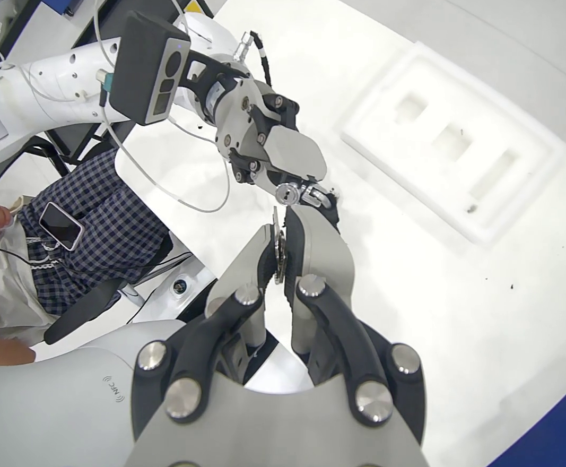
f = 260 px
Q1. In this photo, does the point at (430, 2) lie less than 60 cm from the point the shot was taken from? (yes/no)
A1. No.

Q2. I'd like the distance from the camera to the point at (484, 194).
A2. 39.4 cm.

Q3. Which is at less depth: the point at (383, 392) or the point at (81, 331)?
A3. The point at (383, 392).

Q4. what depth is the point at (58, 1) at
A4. 132.1 cm.

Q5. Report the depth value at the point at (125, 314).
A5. 123.5 cm.

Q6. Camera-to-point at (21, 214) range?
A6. 67.7 cm.

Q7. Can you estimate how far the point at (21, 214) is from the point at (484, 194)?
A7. 110.6 cm.

